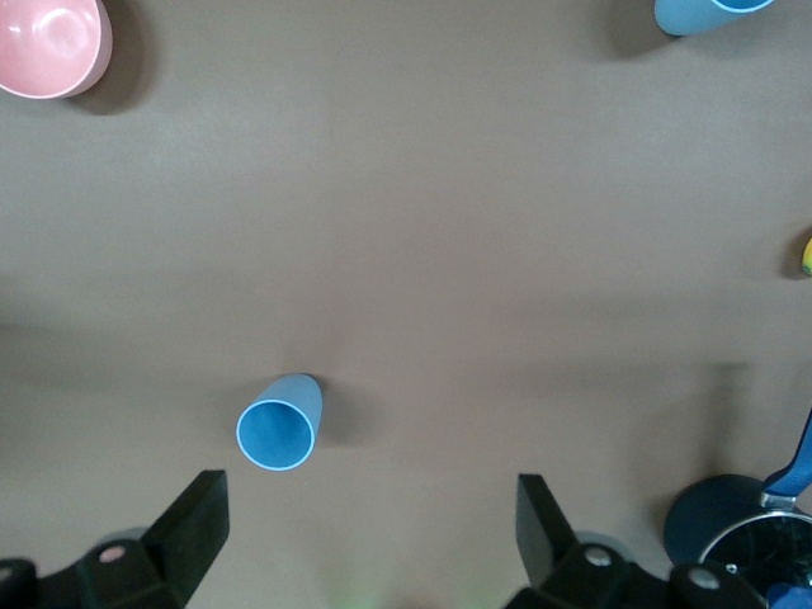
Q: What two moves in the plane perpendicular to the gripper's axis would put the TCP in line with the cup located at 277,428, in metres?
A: 0.135 metres left / 0.123 metres down
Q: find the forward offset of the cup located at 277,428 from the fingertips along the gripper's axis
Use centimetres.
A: 38.1 centimetres
